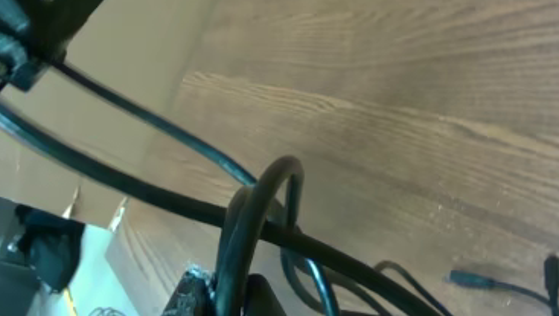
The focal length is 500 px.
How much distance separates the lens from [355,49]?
2.055 ft

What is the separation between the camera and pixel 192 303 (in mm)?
78

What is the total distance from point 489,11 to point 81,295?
9.924ft

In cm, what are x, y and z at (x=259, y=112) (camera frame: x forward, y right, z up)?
(74.7, -3.1, 7.0)

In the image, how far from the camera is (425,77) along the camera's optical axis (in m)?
0.525

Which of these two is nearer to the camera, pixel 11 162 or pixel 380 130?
pixel 380 130

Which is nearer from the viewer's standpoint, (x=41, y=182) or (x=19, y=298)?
(x=41, y=182)

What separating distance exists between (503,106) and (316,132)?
0.778 ft

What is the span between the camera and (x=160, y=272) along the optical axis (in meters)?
0.812

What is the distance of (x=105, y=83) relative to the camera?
3.160ft

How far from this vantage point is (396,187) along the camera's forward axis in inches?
19.97

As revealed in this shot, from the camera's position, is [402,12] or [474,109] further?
[402,12]

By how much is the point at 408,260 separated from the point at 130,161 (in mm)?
711

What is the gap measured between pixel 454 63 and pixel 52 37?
1.332ft

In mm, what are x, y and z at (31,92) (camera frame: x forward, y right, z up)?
(899, -473, 124)

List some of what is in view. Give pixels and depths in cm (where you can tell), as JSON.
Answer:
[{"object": "cables", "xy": [139, 188]}, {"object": "table", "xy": [549, 41], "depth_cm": 43.4}]

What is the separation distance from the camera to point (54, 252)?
126.08 inches

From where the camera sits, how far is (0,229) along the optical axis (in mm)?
3300
